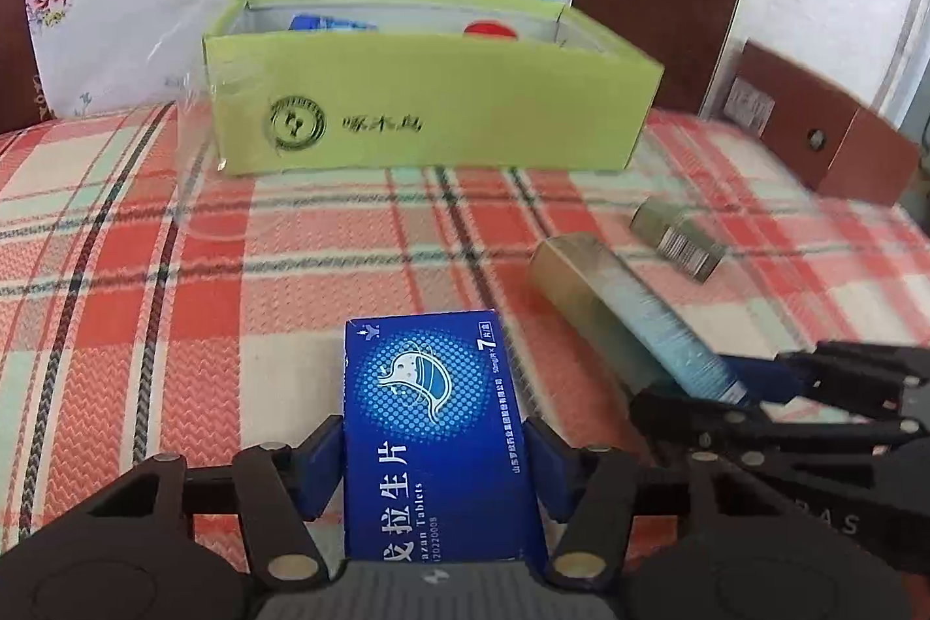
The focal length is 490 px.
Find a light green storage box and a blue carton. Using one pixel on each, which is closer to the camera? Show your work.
Light green storage box: pixel (417, 91), depth ≈ 25.0 cm
Blue carton: pixel (435, 483), depth ≈ 12.6 cm
Compare the depths: 12.6 < 25.0
Closer: blue carton
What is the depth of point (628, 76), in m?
0.26
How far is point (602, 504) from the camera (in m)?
0.08
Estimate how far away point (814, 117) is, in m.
0.37
